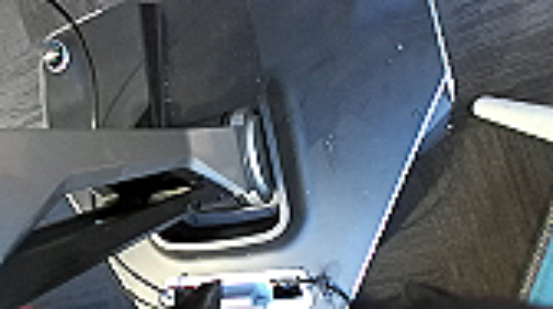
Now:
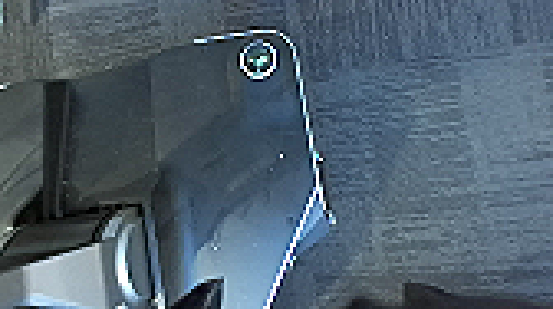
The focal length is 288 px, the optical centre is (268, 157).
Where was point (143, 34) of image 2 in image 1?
out of view
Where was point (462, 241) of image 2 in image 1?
out of view
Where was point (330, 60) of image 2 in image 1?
out of view
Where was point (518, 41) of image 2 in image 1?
out of view
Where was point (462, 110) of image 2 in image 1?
out of view
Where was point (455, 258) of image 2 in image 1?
out of view
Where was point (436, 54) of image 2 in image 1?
out of view
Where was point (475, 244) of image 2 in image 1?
out of view
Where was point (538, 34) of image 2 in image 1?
out of view
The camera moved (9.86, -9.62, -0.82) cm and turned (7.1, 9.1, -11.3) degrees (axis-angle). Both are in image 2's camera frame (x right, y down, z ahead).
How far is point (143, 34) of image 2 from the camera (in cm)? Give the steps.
Match in image 1: out of view, so can't triangulate
Depth by eye ≈ 73.9 cm
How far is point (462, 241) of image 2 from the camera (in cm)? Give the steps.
Match in image 1: out of view, so can't triangulate
Depth by eye ≈ 63.2 cm
